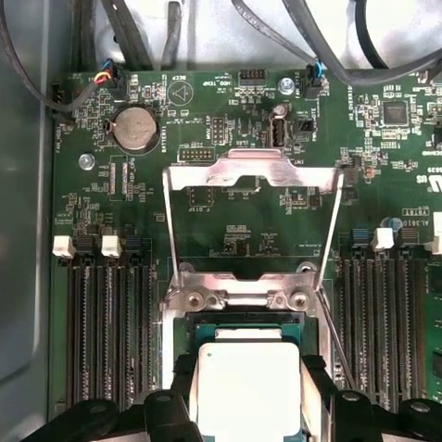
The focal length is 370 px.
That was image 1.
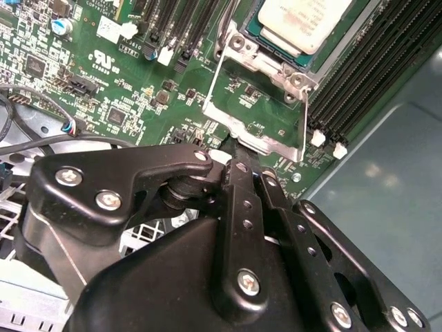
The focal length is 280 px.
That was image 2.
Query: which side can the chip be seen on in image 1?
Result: right
